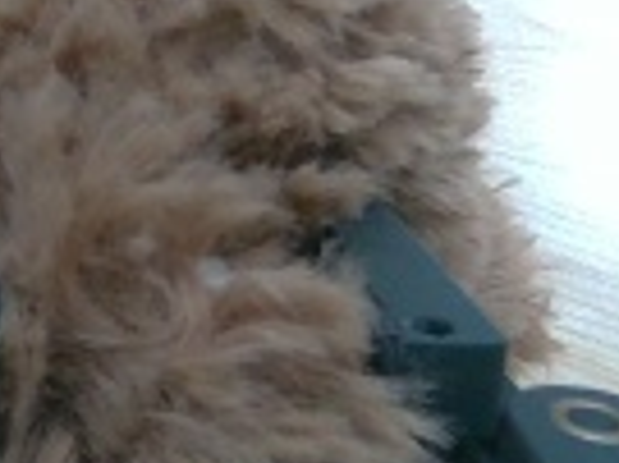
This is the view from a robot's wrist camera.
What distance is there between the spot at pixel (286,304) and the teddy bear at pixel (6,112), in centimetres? I get 2.7 cm.
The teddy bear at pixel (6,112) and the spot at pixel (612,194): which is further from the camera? That's the spot at pixel (612,194).
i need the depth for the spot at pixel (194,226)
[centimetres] 8.0 cm, roughly.
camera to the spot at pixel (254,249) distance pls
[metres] Its depth is about 0.083 m.
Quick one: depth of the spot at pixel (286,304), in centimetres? 8.0 cm.
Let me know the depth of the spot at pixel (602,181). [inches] That's 9.0 in.
